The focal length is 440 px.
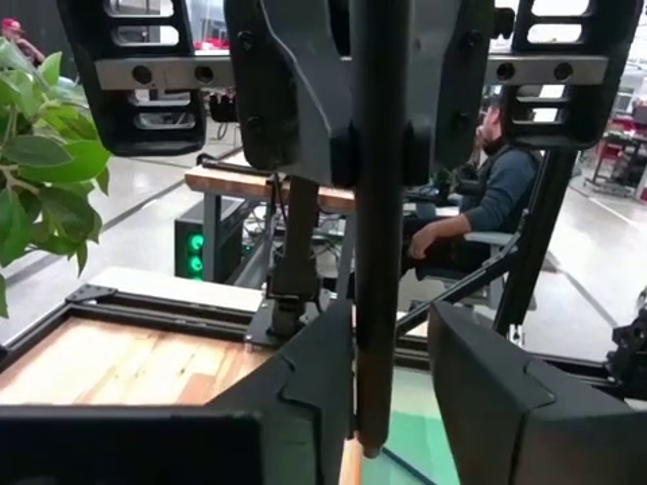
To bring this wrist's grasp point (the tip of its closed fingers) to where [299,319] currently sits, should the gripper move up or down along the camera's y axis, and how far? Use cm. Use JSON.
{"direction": "down", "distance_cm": 11.0}

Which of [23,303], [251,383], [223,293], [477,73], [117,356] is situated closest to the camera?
[251,383]

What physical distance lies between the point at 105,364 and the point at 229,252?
167.8cm

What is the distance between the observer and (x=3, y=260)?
0.793ft

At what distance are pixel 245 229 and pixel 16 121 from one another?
239.1 centimetres

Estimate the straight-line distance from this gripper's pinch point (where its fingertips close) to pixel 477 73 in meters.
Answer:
0.075

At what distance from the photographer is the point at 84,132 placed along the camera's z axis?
0.315m

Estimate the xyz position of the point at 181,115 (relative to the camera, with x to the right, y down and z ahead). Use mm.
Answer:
(-50, -45, 159)

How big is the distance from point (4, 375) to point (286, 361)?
0.718 metres

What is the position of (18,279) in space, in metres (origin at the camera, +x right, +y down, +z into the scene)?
(-1.764, 0.216, 2.654)

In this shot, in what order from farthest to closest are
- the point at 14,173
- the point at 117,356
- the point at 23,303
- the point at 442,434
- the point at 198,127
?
the point at 23,303, the point at 117,356, the point at 442,434, the point at 14,173, the point at 198,127

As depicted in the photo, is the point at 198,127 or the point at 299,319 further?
the point at 299,319

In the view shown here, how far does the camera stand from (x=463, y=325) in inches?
3.39

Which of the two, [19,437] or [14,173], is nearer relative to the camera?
[19,437]

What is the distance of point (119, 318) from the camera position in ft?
2.513

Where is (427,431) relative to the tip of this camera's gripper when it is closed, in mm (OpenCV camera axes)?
(129, 247, 492)

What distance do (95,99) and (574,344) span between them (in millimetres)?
2933

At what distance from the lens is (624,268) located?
3736mm

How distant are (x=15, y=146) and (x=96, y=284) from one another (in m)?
0.693

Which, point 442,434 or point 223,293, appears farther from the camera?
point 223,293

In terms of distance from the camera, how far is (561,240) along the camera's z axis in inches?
167.81

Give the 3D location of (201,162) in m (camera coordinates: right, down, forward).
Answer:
(-0.522, -0.346, 1.935)

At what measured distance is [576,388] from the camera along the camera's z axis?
6.1 centimetres

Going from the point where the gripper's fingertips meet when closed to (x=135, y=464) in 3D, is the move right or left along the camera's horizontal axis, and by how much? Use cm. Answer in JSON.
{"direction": "left", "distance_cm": 3.4}

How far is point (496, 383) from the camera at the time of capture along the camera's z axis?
6.5 centimetres

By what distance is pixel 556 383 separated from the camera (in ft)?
0.204

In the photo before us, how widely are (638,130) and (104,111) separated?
570.0 cm
